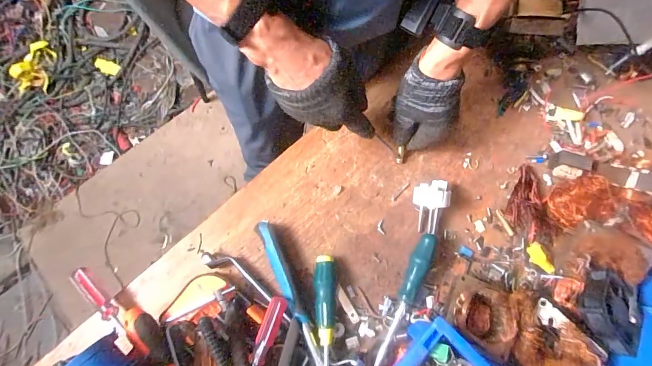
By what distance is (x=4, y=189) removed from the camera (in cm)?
127.6

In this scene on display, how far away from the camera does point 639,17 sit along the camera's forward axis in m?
0.51

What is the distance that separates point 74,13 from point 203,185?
40.09 inches

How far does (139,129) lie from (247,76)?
1.08 metres

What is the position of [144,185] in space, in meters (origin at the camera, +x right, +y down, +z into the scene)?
(-0.684, 0.011, 1.294)

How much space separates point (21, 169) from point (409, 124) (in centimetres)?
152.7

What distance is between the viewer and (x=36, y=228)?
124.1cm

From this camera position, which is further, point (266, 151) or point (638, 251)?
point (266, 151)

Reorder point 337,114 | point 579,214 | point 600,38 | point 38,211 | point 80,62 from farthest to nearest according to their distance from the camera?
point 80,62 > point 38,211 > point 600,38 > point 579,214 > point 337,114

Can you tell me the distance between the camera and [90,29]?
151.2 centimetres

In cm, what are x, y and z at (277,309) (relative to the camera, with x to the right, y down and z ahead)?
(-6.2, 16.2, 43.5)

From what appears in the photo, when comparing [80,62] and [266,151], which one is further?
[80,62]

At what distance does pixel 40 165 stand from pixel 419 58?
150.1 cm

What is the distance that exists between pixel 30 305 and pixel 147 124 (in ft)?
2.43

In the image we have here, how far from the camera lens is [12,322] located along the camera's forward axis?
1163 mm

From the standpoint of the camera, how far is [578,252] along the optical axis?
434 millimetres

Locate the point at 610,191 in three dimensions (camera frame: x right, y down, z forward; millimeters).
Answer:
(382, 11, 440)

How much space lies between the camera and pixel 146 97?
56.05 inches

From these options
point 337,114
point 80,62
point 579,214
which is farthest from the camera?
point 80,62

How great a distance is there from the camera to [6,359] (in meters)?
1.14

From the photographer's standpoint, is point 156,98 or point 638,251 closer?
point 638,251

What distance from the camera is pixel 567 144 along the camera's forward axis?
0.50 m

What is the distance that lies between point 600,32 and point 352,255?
1.669 ft
